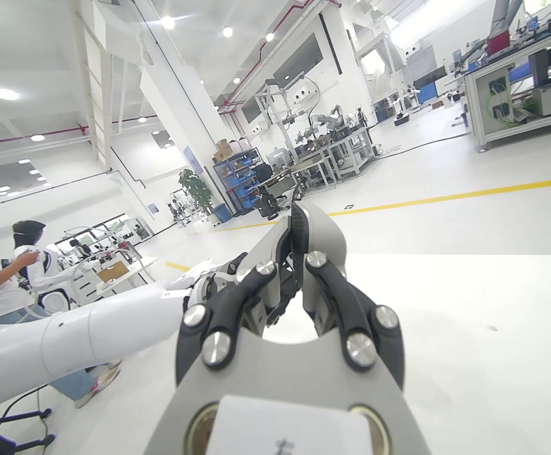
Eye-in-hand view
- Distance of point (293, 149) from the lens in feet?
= 13.4
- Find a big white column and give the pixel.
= (180, 117)
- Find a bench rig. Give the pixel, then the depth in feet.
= (321, 119), 12.2 ft
